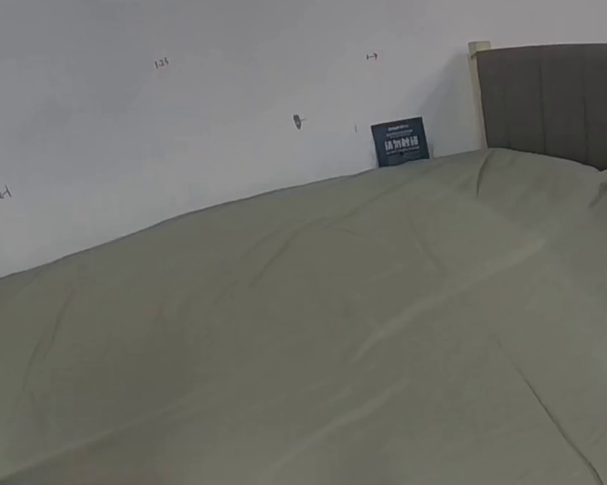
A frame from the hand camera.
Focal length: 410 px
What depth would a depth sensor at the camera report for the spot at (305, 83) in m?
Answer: 1.185 m
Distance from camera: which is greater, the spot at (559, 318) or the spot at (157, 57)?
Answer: The spot at (157, 57)
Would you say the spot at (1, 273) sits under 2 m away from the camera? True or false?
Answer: True
